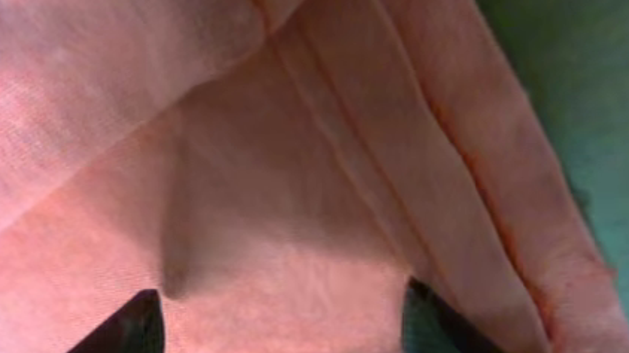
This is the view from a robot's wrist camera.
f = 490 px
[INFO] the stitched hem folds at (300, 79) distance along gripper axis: 0.006 meters
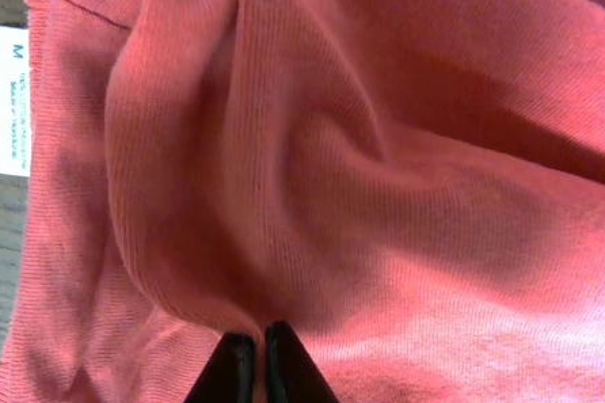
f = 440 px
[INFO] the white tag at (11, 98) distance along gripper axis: 0.023 meters
